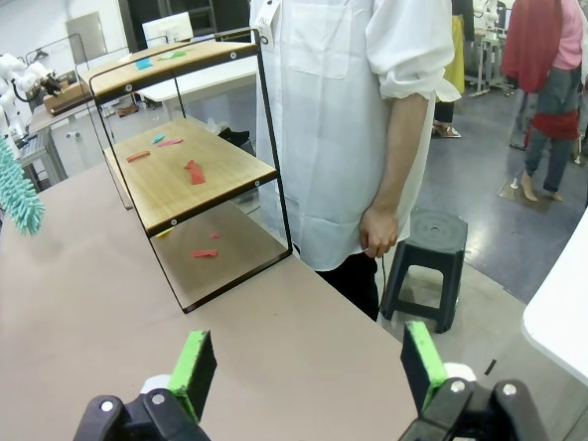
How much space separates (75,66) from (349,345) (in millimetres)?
6472

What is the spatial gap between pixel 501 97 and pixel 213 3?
5988 mm

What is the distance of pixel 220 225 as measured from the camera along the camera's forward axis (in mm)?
697

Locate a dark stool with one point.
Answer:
(427, 258)

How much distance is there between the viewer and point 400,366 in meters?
0.409

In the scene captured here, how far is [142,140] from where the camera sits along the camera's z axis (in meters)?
0.701

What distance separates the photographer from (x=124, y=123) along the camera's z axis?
4.669m

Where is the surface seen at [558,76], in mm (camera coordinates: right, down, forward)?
(1516, -839, 1538)

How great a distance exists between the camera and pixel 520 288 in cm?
149.5

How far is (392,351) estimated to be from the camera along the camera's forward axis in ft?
1.409

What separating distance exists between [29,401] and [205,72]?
6.878 feet

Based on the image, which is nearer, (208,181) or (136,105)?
(208,181)

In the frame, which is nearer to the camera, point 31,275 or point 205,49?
point 205,49

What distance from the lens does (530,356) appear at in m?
1.186

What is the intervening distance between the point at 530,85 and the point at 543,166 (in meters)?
0.952

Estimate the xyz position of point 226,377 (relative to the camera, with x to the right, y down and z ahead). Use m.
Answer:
(-0.086, 0.202, 0.425)

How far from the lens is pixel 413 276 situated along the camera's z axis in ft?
5.470

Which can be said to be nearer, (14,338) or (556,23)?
(14,338)
